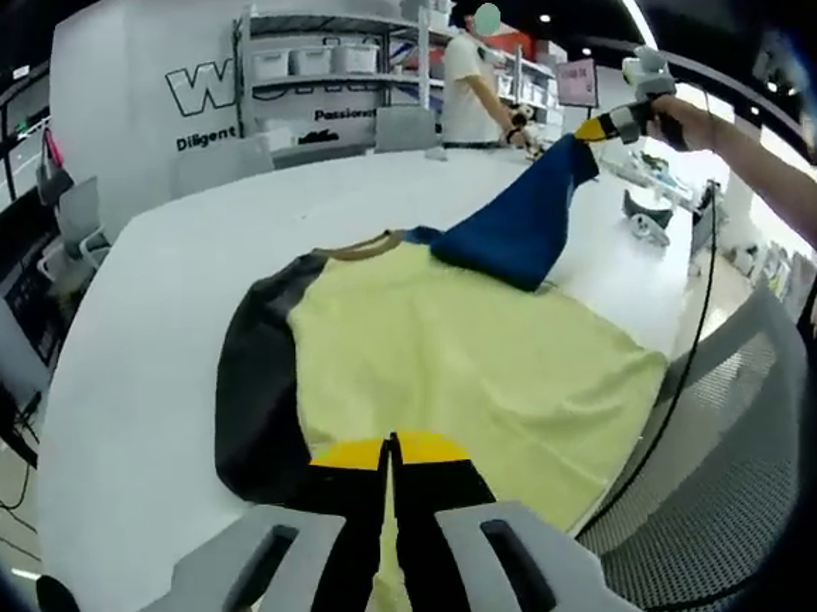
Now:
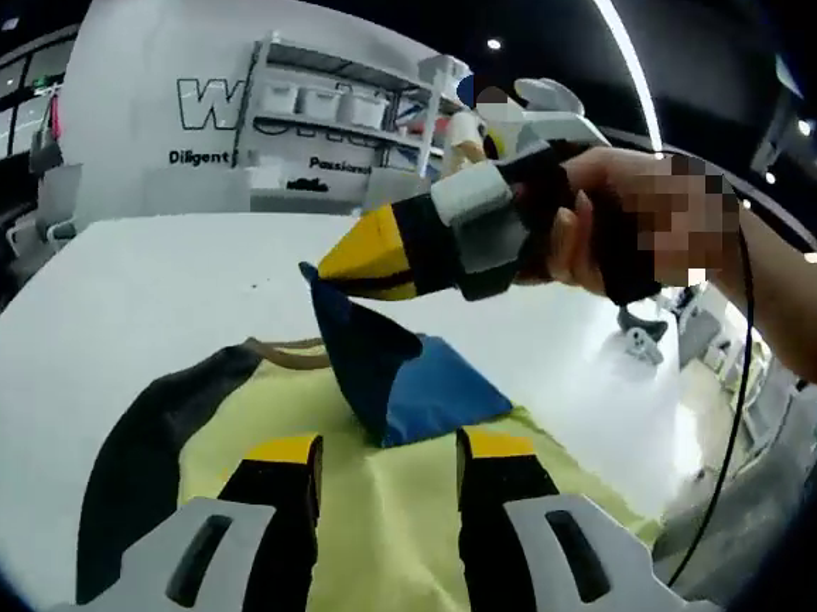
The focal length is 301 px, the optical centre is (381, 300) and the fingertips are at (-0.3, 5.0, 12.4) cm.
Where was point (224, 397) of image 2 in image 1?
[306, 286]
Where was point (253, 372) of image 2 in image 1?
[323, 268]
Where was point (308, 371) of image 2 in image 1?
[367, 258]
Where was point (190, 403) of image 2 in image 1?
[281, 295]
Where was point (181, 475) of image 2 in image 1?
[293, 329]
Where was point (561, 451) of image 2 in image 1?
[576, 303]
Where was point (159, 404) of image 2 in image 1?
[261, 298]
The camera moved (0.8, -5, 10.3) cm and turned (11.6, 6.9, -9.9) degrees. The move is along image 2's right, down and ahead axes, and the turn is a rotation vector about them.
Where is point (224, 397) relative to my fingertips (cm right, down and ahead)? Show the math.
Match in image 1: (306, 286)
Lens distortion: too large to triangulate
Estimated depth ≈ 22.1 cm
Right of the camera ≈ -13.4 cm
Down from the camera ≈ 8.3 cm
From the fingertips = (right, down, depth) − fingertips = (-13.4, 8.3, 22.1) − (-0.3, 5.0, 12.4) = (-13.1, 3.3, 9.7) cm
Would the fingertips close on that exact spot? no
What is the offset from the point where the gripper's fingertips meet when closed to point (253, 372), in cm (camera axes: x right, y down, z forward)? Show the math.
Match in image 1: (323, 268)
Lens distortion: too large to triangulate
Estimated depth ≈ 25.9 cm
Right of the camera ≈ -12.0 cm
Down from the camera ≈ 6.8 cm
From the fingertips = (right, down, depth) − fingertips = (-12.0, 6.8, 25.9) − (-0.3, 5.0, 12.4) = (-11.7, 1.8, 13.5) cm
Would the fingertips close on that exact spot? no
